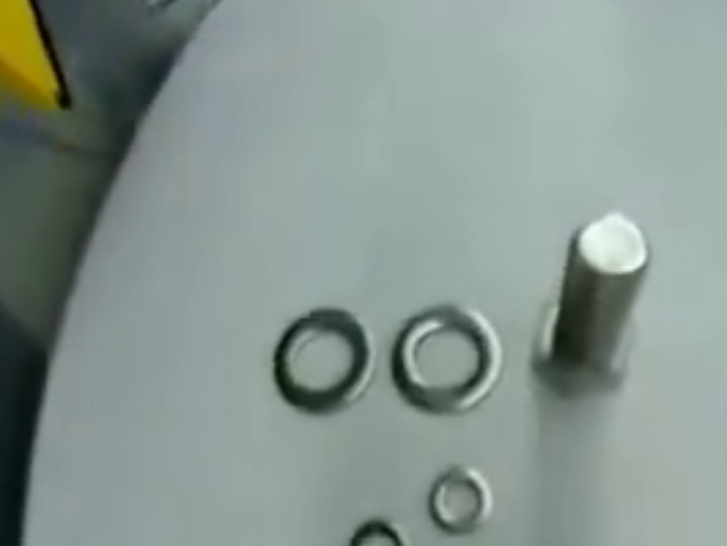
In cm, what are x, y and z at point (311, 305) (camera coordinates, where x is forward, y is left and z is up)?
(20.6, 1.8, -1.1)

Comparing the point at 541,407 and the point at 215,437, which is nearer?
the point at 541,407

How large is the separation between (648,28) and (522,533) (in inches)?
9.49

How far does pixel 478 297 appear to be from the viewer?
0.631ft

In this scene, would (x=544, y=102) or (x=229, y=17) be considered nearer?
(x=544, y=102)

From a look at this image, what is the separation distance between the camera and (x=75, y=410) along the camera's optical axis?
0.21 meters

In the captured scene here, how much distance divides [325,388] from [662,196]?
14.0 centimetres

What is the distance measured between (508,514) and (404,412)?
46mm

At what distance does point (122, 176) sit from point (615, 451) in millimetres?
253

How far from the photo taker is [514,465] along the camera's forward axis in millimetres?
162

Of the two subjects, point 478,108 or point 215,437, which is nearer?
point 215,437

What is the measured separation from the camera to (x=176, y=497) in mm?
185

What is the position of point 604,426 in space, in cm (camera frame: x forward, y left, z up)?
(16.1, -7.3, -4.6)

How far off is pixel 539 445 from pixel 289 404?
0.08m

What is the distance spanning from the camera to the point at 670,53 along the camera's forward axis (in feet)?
0.78

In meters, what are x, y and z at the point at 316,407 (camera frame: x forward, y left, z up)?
(0.186, 0.016, -0.042)

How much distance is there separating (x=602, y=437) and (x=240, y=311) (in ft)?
0.44

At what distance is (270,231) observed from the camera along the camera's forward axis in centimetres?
22.8

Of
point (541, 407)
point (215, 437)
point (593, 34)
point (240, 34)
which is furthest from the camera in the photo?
point (240, 34)

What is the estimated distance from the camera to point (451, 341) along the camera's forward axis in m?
0.19

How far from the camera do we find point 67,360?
0.23 m

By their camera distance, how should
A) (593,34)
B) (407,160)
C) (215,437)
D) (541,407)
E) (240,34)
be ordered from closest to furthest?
(541,407) < (215,437) < (407,160) < (593,34) < (240,34)

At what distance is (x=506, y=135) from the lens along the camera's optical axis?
226 millimetres
